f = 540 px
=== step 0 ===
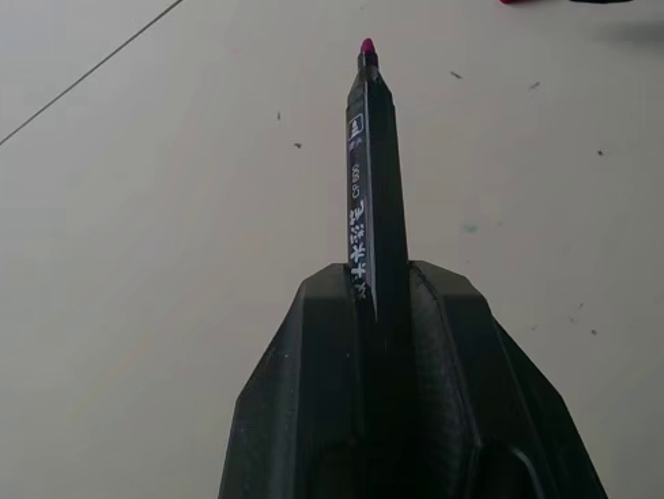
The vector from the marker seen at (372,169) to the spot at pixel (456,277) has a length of 2.7 cm.
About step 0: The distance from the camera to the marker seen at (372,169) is 9.8 cm.
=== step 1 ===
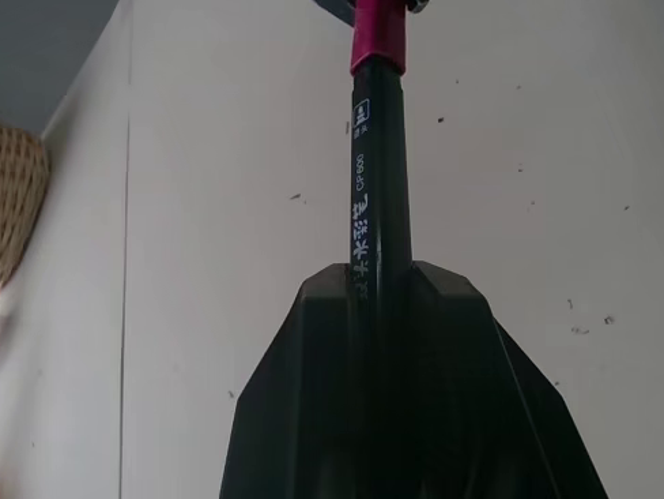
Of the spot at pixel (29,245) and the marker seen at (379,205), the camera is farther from the spot at pixel (29,245).
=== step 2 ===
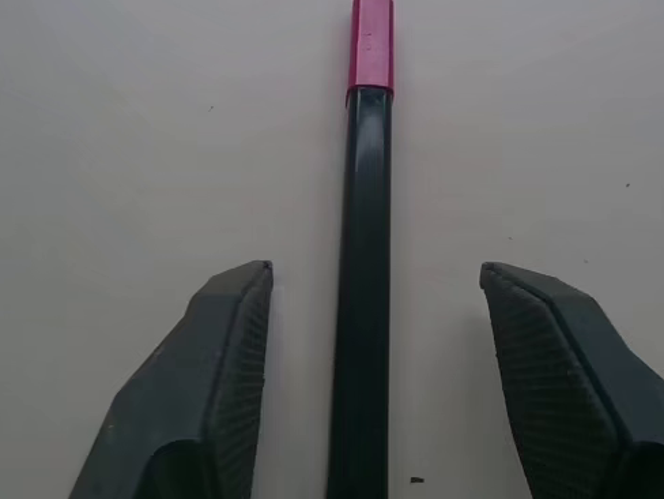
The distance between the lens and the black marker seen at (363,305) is 9.8 cm.
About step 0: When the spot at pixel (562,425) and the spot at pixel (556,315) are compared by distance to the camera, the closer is the spot at pixel (562,425).
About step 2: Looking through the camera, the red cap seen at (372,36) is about 12.1 cm away.
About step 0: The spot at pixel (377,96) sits 10.7 cm from the camera.
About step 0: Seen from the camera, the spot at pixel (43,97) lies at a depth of 23.3 cm.
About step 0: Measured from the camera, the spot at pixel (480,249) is 18.2 cm away.
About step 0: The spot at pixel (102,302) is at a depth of 17.1 cm.
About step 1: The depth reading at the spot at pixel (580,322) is 11.8 cm.
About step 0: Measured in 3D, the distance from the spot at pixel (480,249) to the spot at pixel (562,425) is 12.4 cm.
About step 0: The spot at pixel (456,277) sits 8.2 cm from the camera.
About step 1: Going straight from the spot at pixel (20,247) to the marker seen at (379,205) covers 48.6 cm.
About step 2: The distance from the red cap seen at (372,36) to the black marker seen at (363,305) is 6.3 cm.
